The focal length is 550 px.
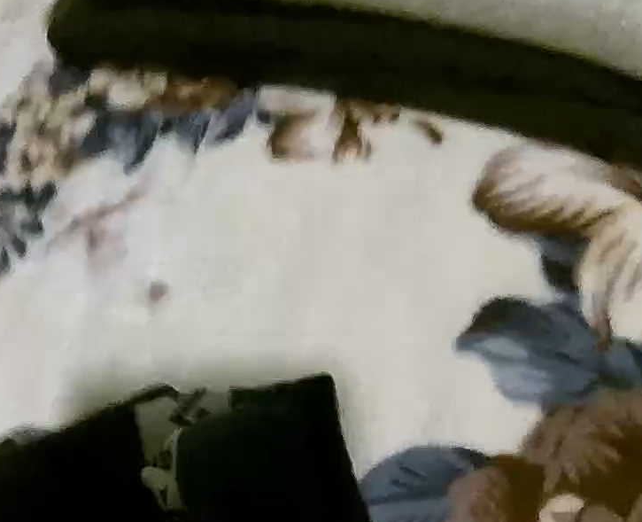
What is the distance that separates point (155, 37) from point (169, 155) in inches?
1.99

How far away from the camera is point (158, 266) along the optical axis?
0.15 metres

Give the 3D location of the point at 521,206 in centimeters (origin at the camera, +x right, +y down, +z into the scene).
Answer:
(6.0, -1.9, 15.8)

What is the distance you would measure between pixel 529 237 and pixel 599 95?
0.202 feet

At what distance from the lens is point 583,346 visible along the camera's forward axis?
0.477ft

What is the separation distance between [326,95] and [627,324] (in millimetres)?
115

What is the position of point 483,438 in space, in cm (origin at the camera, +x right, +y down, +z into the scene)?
(4.5, 4.5, 13.8)

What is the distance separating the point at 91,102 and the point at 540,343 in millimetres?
163

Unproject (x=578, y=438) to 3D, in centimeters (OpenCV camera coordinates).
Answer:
(7.4, 4.5, 13.7)

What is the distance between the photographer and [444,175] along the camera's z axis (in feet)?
0.53

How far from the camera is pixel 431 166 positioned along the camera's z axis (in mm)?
162

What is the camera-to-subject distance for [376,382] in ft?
0.46

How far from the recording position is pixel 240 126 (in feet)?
0.55

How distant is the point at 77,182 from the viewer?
0.537 ft

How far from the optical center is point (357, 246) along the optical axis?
0.15 m

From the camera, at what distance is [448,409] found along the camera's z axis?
14.0 centimetres

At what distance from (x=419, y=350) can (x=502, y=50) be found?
10.5 cm

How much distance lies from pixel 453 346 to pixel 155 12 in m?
0.15
